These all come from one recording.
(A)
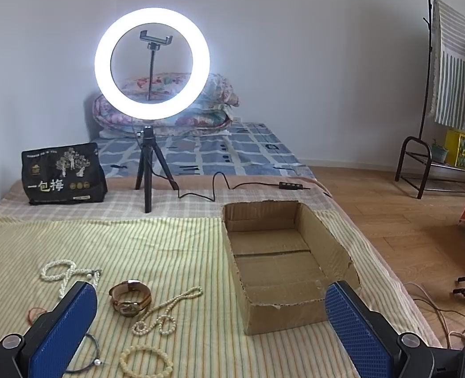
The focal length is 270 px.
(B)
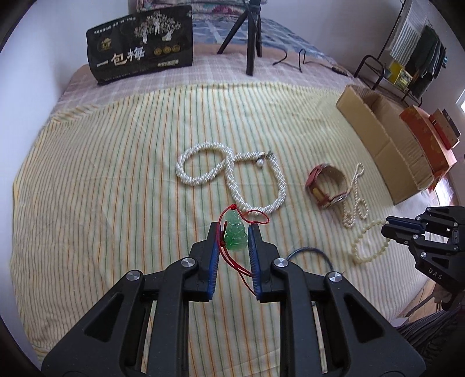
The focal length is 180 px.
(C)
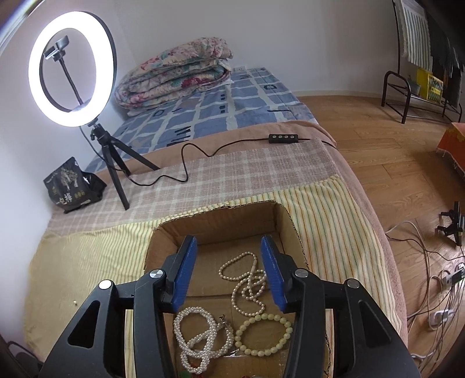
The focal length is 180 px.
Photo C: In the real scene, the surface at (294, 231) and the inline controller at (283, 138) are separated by 263 millimetres, point to point.
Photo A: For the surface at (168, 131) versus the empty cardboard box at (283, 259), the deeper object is the surface at (168, 131).
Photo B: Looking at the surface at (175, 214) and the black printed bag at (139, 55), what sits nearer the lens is the surface at (175, 214).
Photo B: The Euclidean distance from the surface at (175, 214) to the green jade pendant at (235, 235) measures 82 millimetres.
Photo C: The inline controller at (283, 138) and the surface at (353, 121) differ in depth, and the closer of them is the inline controller at (283, 138).
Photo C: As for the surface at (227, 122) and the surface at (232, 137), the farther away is the surface at (227, 122).
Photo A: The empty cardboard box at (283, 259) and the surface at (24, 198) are 705 millimetres apart.
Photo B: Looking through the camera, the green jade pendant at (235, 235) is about 119 millimetres away.
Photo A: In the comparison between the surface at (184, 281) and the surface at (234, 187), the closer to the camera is the surface at (184, 281).
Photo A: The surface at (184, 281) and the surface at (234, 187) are 385 millimetres apart.
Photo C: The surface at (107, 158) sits 320 millimetres from the camera.
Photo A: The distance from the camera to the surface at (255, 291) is 386 millimetres.
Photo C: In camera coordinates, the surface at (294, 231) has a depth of 171 millimetres.
